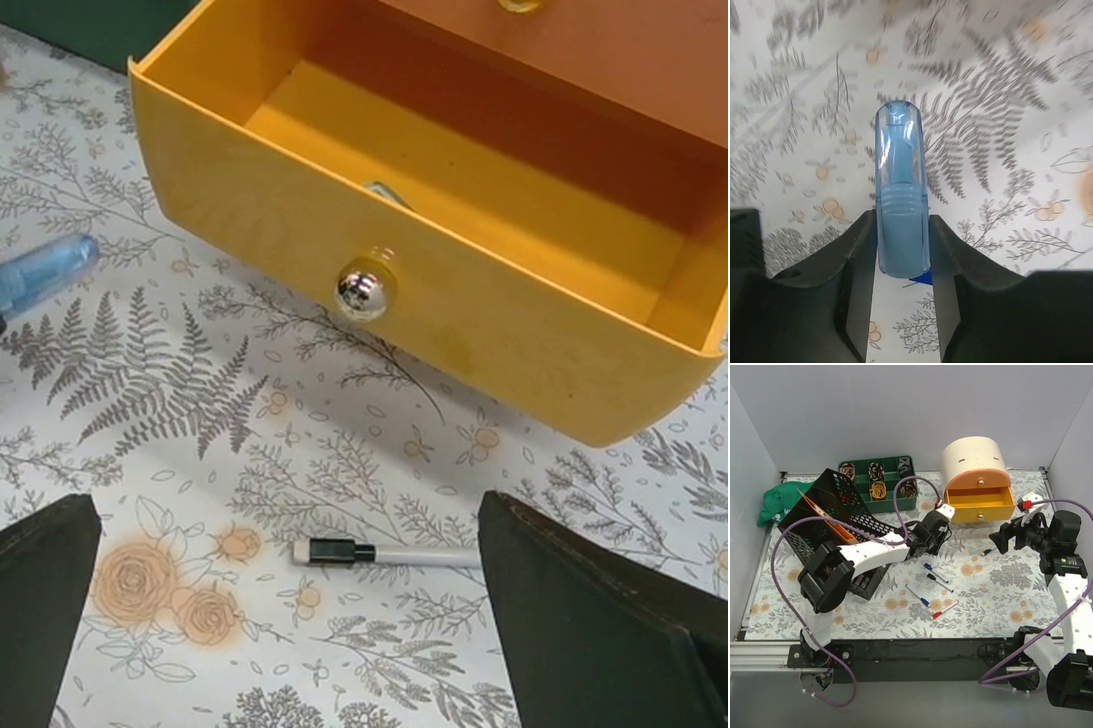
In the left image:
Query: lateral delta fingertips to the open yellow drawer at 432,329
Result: right: 5.5cm
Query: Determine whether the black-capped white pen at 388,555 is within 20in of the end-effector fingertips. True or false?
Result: true
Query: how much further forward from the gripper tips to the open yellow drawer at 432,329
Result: 11.8cm
